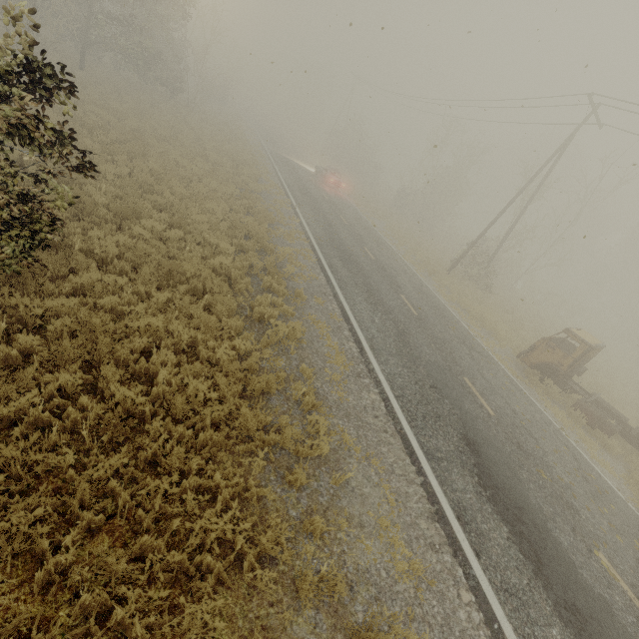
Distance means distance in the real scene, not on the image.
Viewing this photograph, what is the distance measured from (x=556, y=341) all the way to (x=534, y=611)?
43.4ft

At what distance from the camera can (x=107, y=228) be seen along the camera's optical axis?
325 inches

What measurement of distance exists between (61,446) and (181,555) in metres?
2.29

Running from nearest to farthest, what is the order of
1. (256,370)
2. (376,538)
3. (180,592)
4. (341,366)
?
(180,592) < (376,538) < (256,370) < (341,366)

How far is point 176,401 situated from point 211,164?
54.5ft

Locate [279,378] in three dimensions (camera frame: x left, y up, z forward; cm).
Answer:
(89, -130, 701)

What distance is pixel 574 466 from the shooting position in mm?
9250

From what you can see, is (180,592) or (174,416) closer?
(180,592)

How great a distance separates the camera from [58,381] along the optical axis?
4844 millimetres

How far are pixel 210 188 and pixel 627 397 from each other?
944 inches

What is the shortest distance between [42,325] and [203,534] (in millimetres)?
4706

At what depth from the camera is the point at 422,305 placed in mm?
14641

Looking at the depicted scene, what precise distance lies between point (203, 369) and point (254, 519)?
283 cm

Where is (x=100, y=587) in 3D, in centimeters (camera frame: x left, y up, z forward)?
(243, -297, 354)

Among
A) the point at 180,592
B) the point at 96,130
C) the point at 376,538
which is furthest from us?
the point at 96,130

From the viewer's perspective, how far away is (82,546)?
3.74 meters

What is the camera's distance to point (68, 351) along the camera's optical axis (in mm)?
5195

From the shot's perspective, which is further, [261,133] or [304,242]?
[261,133]

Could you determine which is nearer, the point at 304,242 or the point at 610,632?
the point at 610,632

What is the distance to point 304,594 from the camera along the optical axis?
400 centimetres
